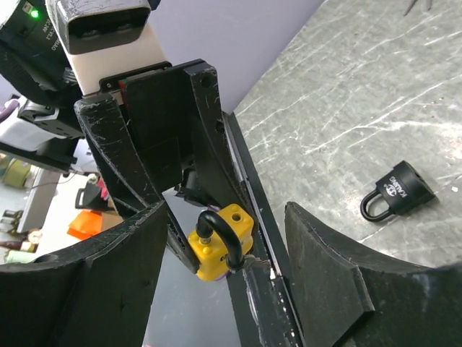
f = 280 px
What translation vector, in centimeters, points from the camera to the black padlock? Axes: x right, y down, z forward.

(20.8, 2.0, 35.4)

What would the coordinates of the yellow lock be in the camera's reference frame (x right, y down, z forward), in centimeters?

(-1.5, 5.1, 17.8)

